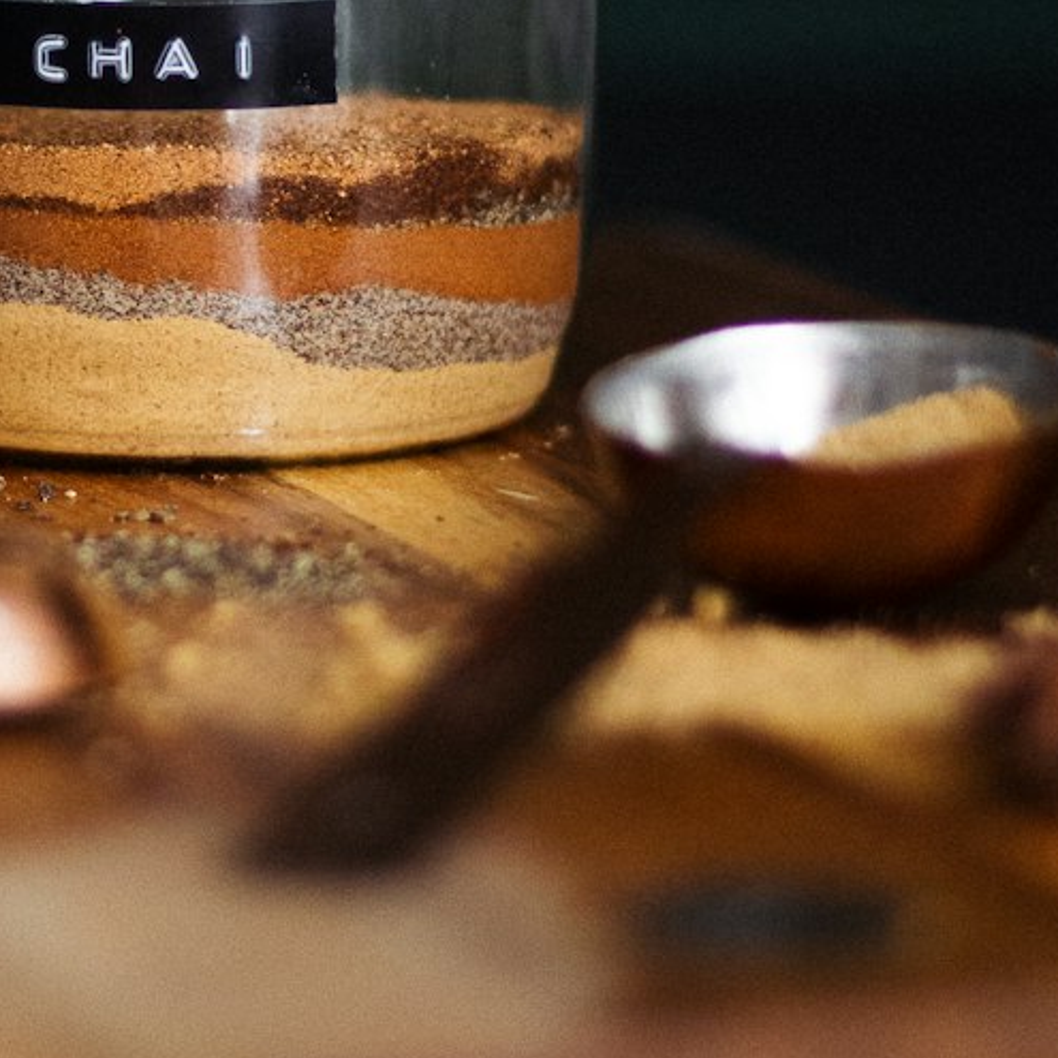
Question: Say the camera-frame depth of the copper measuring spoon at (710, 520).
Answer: 464 mm or so.

